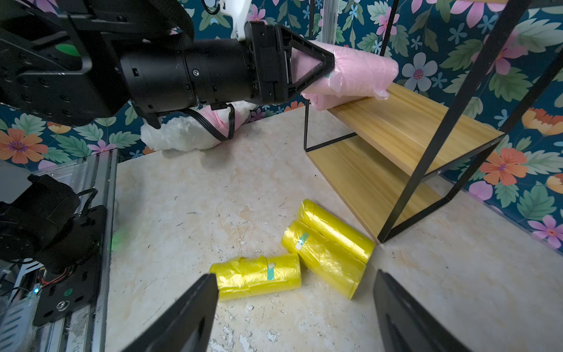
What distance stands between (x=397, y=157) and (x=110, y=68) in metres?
0.318

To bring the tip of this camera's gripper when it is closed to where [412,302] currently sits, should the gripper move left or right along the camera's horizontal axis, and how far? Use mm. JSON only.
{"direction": "right", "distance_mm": 45}

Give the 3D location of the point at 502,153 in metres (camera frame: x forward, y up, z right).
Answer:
(0.418, 0.035, 0.451)

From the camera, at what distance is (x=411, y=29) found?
1.614ft

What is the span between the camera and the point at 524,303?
30.6cm

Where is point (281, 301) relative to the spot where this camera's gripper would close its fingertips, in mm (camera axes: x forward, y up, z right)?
(213, -139, -14)

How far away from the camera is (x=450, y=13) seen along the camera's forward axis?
42.3 cm

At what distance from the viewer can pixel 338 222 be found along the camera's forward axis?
355 millimetres

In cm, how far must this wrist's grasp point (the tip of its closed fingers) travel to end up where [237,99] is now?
15.8

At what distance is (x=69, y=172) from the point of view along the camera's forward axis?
50.3 cm

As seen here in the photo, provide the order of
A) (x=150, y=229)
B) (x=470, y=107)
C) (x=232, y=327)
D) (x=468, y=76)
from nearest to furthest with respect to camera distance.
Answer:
(x=468, y=76), (x=232, y=327), (x=150, y=229), (x=470, y=107)

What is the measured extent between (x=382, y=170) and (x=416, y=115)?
17.3 cm

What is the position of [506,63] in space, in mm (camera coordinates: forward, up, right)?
(377, 193, 416)

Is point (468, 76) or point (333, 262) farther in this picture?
point (333, 262)

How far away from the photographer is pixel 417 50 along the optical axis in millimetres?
496

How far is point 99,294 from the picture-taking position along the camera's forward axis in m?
0.314

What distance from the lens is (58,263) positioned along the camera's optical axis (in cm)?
30.9

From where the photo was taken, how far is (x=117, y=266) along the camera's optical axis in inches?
13.59

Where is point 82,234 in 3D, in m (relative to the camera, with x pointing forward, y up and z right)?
(0.337, -0.100, -0.357)

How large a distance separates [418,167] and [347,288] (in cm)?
18.1

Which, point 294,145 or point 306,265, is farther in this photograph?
point 294,145

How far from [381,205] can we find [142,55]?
440 millimetres

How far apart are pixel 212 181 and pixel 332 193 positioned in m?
0.295

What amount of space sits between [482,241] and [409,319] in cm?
46.1

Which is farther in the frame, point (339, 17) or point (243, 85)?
point (339, 17)

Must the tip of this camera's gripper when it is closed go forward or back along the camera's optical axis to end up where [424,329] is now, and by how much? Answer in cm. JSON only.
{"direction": "back", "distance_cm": 3.4}

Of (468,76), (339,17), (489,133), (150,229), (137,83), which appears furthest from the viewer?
(339,17)
